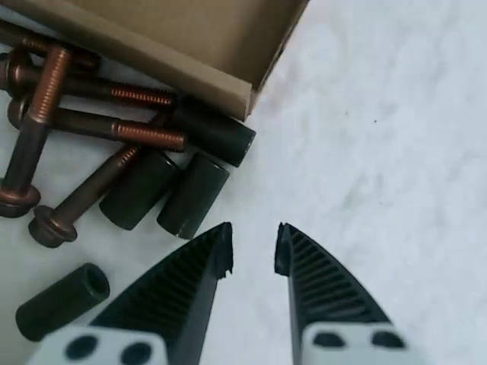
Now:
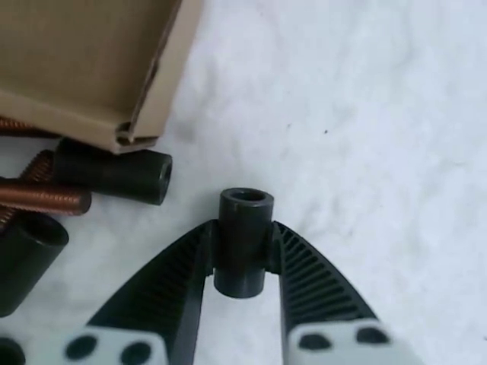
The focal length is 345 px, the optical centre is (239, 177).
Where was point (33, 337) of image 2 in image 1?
[117, 266]
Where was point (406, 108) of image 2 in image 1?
[437, 110]
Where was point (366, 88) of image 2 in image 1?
[407, 92]
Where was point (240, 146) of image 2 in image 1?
[307, 125]
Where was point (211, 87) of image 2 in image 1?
[291, 78]
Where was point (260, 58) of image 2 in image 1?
[330, 61]
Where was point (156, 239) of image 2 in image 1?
[232, 192]
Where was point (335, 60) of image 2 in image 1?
[385, 68]
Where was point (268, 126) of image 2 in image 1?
[331, 112]
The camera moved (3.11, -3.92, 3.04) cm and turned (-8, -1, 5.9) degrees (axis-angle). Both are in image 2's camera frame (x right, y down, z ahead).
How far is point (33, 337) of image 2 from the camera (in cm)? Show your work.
Same point in image 1: (117, 266)
Lens distortion: small
Without the rotation = (117, 266) rotated by (8, 1, -5.9) degrees = (134, 227)
Parallax in y = 227 - 337 = -110 px
Pixels from centre = 227 - 177 = 50 px
Depth = (focal length * move down - pixels from centre * move ahead) / parallax = (345 * (-3.92) - 50 * 3.04) / (-110) = (-1352.4 - 152) / (-110) = -1504.4 / (-110) = 13.7 cm
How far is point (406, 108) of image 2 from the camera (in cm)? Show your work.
Same point in image 1: (437, 110)
Lens distortion: small
Without the rotation = (437, 110) rotated by (8, 1, -5.9) degrees = (443, 36)
Parallax in y = 36 - 108 = -72 px
Pixels from centre = 36 - 177 = -141 px
Depth = (focal length * move down - pixels from centre * move ahead) / parallax = (345 * (-3.92) - (-141) * 3.04) / (-72) = (-1352.4 - (-428.64)) / (-72) = -923.76 / (-72) = 12.8 cm
